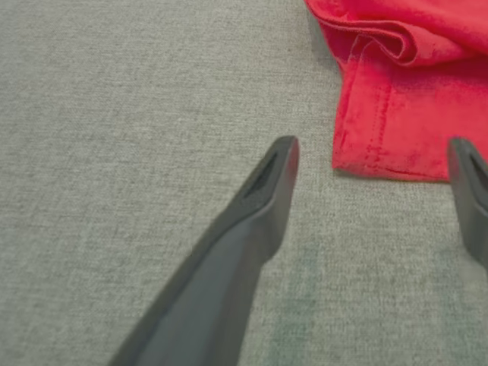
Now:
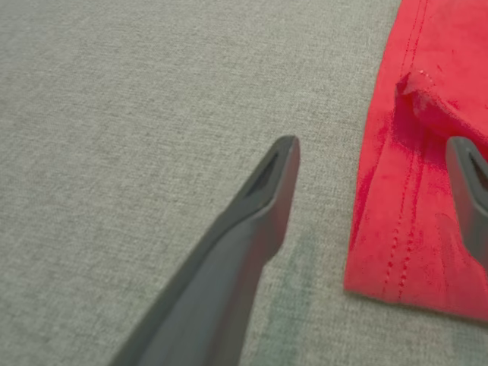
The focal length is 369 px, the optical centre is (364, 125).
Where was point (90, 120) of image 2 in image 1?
[38, 61]
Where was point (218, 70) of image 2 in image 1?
[144, 14]
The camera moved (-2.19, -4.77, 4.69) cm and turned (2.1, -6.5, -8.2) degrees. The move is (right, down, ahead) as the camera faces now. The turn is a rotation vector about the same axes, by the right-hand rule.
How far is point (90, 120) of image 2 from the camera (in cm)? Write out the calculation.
Match in image 1: (38, 61)
Lens distortion: too large to triangulate
Depth ≈ 16.3 cm
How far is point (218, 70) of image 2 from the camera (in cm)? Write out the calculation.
Match in image 1: (144, 14)
Lens distortion: small
Without the rotation = (144, 14) rotated by (-2.1, 6.5, 8.2) degrees = (215, 9)
Parallax in y = 9 − 70 = -61 px
Pixels from centre = 9 − 125 = -116 px
Depth = (focal length × move down − pixels from centre × move ahead) ÷ parallax = (369 × (-4.77) − (-116) × 4.69) ÷ (-61) = (-1760.13 − (-544.04)) ÷ (-61) = -1216.09 ÷ (-61) = 19.9 cm
